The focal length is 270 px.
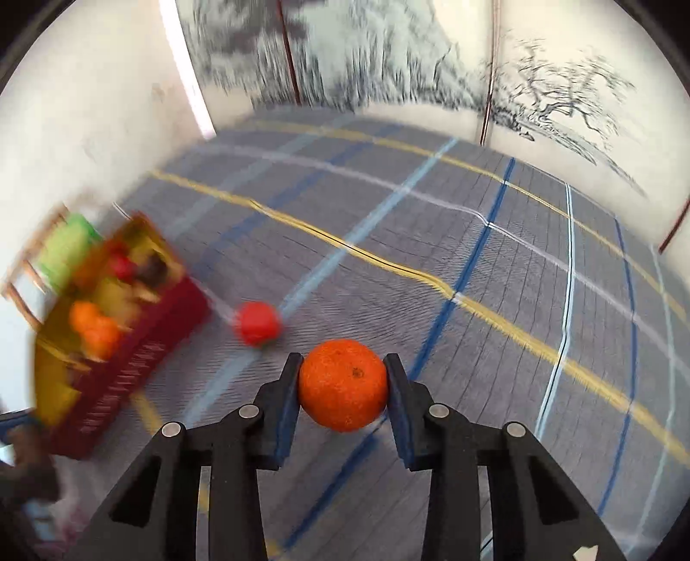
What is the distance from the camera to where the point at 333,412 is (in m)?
0.091

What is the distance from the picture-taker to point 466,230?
22.2 centimetres

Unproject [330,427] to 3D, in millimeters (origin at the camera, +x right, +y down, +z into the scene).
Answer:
(-5, 53, 95)

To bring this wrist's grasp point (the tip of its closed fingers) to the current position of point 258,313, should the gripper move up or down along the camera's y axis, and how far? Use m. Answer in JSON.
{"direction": "up", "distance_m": 0.024}

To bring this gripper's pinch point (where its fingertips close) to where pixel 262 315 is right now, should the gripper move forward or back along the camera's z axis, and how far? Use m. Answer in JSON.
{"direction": "forward", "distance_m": 0.029}

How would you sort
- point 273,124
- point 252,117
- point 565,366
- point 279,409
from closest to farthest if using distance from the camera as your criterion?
point 279,409
point 565,366
point 273,124
point 252,117

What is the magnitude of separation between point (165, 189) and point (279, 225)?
0.869 ft

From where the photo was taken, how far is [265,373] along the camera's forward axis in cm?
15.7

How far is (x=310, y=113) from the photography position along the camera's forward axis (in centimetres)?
47.3

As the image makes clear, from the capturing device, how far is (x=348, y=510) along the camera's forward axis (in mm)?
105

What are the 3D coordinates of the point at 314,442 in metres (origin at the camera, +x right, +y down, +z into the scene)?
(-0.016, 0.082, 0.129)

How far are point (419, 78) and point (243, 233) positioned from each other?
0.494 metres

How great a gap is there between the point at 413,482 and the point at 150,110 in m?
1.233

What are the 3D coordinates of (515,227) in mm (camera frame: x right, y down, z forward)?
(176, -67, 223)

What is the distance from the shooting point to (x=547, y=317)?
162 mm

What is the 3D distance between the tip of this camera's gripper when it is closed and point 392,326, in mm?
54

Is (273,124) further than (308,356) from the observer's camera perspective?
Yes

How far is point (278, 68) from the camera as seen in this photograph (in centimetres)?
51.9

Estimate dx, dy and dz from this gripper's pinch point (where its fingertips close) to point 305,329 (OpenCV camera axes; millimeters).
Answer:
(-26, -12, 45)

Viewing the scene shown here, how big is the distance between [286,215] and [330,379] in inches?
7.66

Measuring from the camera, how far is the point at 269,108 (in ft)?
1.805

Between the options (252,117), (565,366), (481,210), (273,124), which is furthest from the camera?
(252,117)

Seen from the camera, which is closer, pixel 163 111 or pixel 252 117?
pixel 252 117

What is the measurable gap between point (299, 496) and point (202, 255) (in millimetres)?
217

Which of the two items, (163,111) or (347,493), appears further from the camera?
(163,111)

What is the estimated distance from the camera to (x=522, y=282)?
183 millimetres

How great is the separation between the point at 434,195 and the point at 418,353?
17.9 cm
